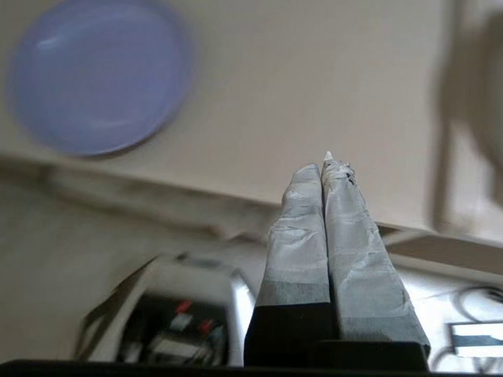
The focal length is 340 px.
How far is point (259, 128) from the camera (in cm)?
33.2
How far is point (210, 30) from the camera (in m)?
0.352
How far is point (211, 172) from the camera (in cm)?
32.5
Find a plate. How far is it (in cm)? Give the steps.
Location: (98, 76)
Edge pixels: (7, 78), (192, 78)
Apparent size = 192 - 7 = 185 px
Real size ≈ 19.1 cm
Depth = focal length · real size / apparent size = 340 · 19.1 / 185 = 35.1 cm
